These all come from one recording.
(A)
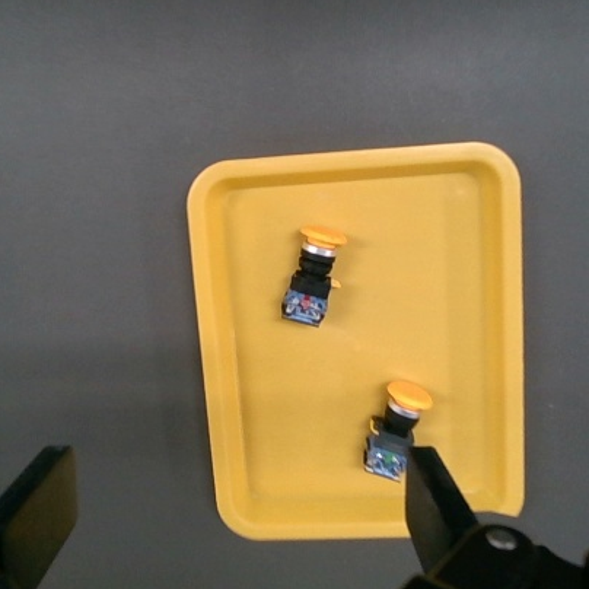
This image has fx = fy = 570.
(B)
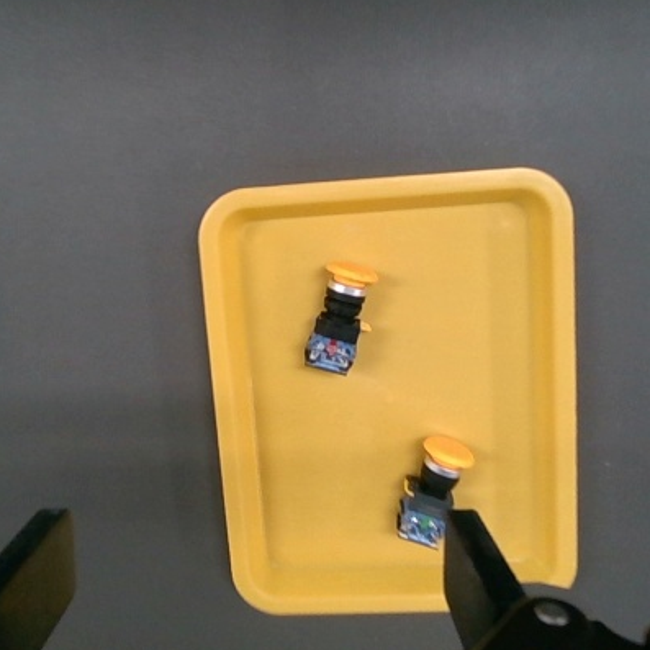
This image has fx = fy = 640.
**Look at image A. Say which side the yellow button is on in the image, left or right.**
Right

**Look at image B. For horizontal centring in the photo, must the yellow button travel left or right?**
Left

